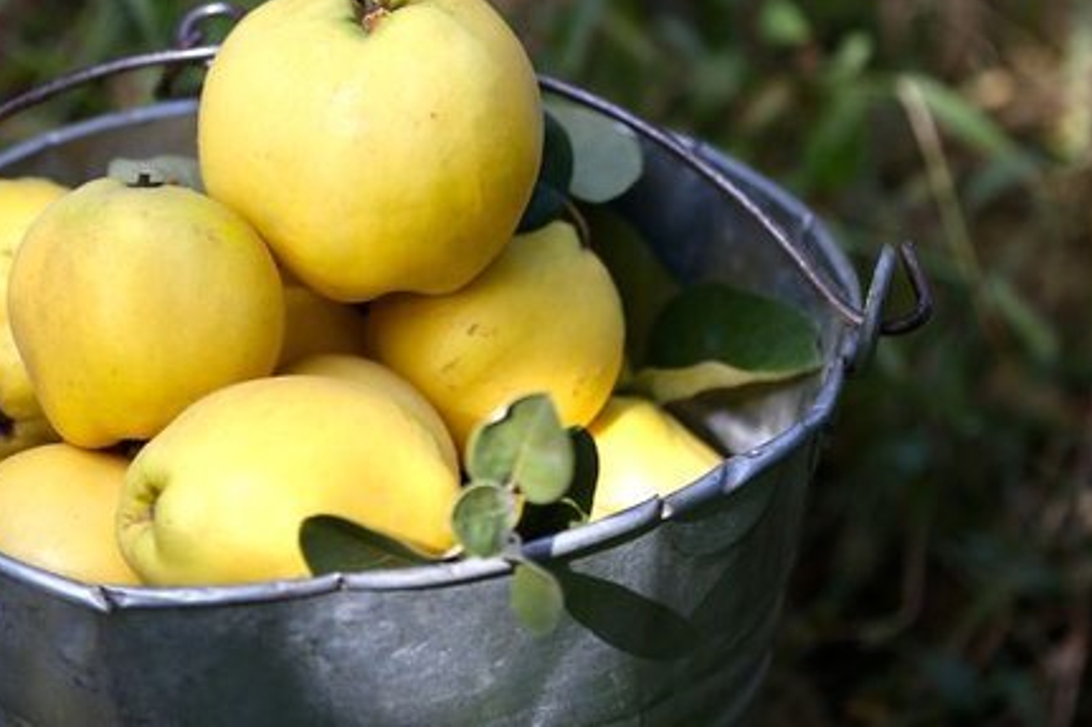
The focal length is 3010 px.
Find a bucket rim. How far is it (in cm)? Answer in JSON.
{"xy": [333, 581], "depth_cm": 72.2}
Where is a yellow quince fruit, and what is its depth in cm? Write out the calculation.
Location: (373, 132)
Edges: (203, 89), (535, 173)
Size in pixels = √((535 − 203)² + (173 − 89)²) = 342 px
Actual size ≈ 9.1 cm
Depth = focal length × actual size ÷ size in pixels = 3010 × 9.1 ÷ 342 = 80.1 cm
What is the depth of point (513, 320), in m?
0.843
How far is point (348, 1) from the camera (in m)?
0.809
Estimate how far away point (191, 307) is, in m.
0.797
